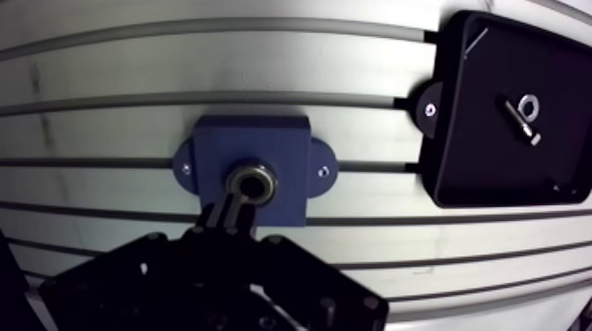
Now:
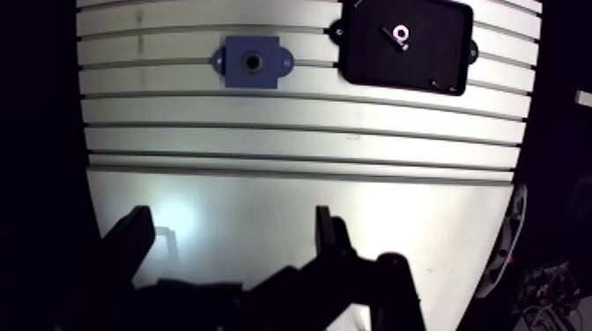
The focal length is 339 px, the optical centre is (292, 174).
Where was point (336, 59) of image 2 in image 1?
[414, 158]
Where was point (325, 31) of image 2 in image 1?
[399, 102]
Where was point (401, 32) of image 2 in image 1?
[528, 105]
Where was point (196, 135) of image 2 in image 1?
hidden
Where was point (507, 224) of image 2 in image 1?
[577, 324]
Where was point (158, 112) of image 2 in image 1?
[100, 239]
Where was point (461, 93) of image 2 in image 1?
[583, 198]
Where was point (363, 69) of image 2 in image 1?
[462, 177]
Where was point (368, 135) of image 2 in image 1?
[446, 264]
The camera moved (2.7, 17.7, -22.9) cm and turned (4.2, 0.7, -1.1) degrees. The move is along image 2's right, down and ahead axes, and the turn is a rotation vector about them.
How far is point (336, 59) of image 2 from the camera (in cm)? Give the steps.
In image 1: (414, 158)
Lens distortion: too large to triangulate
Depth by eye ≈ 47.4 cm
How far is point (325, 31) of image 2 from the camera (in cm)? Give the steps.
In image 1: (399, 102)
Lens distortion: too large to triangulate
Depth by eye ≈ 46.4 cm
